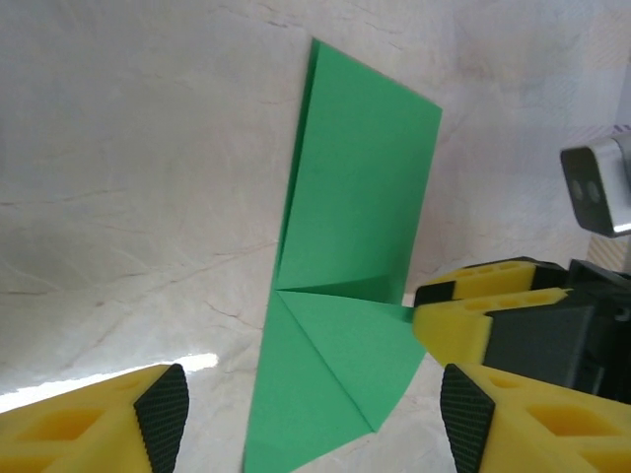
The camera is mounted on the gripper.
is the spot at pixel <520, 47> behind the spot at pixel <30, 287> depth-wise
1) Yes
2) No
1) Yes

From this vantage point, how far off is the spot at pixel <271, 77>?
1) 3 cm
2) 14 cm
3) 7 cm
2) 14 cm

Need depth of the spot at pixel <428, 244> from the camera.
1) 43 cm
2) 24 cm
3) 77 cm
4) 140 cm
2) 24 cm

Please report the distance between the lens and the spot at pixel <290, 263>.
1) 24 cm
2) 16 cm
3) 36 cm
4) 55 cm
2) 16 cm

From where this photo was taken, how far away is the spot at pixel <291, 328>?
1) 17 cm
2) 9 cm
1) 17 cm

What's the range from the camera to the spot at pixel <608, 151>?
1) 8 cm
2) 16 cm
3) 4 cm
2) 16 cm

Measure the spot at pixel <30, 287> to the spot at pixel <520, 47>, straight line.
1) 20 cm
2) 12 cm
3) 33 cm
3) 33 cm

